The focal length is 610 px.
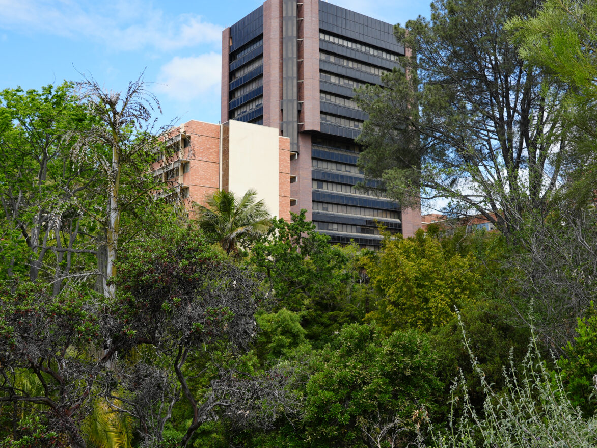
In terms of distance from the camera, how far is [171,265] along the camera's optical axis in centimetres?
669

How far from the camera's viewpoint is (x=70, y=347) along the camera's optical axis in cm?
691

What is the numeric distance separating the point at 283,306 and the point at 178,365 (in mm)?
13163

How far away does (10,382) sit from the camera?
25.2ft

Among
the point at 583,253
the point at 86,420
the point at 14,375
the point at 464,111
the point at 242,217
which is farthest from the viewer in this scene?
the point at 242,217

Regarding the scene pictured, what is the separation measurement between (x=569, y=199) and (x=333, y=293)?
12093 mm

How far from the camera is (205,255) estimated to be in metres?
6.93

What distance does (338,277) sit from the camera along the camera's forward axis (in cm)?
2189

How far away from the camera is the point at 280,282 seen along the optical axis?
20.8m

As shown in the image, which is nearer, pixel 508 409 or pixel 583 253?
pixel 508 409

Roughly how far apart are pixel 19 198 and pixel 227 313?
13489mm

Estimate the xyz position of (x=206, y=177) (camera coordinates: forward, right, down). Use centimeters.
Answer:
(4958, -731, -379)

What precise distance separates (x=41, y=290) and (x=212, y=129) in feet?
147

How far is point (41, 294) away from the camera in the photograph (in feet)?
22.8

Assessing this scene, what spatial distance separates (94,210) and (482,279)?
9.54m

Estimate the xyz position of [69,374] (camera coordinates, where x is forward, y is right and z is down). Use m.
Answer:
(6.68, -2.38, 1.57)

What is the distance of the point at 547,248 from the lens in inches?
468

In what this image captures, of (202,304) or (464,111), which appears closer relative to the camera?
(202,304)

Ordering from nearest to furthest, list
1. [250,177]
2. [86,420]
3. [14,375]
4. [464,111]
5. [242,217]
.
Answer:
[14,375]
[86,420]
[464,111]
[242,217]
[250,177]

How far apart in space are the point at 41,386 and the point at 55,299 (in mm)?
2565

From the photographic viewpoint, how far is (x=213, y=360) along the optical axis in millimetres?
8516

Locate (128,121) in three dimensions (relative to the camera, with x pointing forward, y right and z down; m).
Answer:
(8.78, -2.38, -1.45)

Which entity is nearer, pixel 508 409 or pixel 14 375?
pixel 508 409
